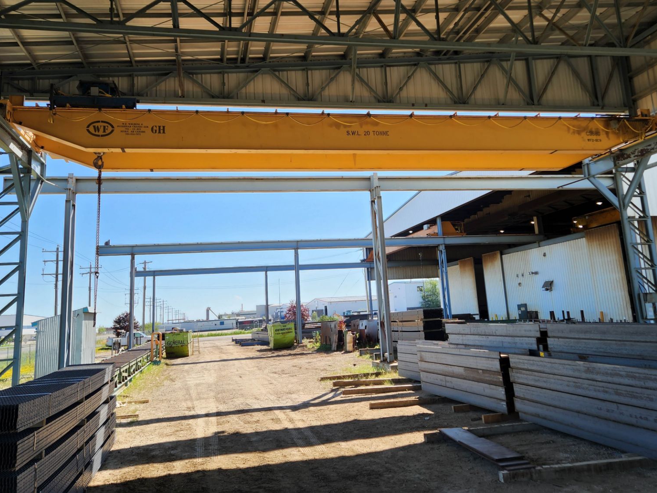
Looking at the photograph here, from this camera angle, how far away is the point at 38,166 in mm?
10339

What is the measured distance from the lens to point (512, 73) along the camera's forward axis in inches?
416

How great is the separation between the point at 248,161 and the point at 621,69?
373 inches

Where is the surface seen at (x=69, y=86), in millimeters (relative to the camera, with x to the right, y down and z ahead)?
(-5370, -3314, 9600)

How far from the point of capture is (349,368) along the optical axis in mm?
13967

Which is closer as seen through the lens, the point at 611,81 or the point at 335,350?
the point at 611,81

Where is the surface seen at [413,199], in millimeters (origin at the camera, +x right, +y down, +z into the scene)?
(5146, -2814, 27488)

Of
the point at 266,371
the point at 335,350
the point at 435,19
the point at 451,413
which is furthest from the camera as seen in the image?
the point at 335,350

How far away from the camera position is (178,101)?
9637mm

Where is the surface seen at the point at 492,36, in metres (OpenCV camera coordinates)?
(3.84, -4.89, 10.59)

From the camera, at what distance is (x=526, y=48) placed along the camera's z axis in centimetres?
729

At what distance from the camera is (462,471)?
16.0 ft

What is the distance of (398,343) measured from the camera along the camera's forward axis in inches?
433

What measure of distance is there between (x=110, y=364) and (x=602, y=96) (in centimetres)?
1218

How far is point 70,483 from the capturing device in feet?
14.2

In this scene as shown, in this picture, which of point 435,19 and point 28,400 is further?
point 435,19

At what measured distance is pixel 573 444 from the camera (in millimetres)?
5439

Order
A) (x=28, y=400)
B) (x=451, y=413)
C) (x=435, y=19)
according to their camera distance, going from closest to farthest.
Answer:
1. (x=28, y=400)
2. (x=451, y=413)
3. (x=435, y=19)

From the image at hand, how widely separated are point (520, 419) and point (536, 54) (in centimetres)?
777

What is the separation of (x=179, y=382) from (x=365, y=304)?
6457 cm

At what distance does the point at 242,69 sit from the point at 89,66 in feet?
10.4

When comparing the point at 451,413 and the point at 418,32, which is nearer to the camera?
the point at 451,413

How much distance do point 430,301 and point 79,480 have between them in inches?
3016
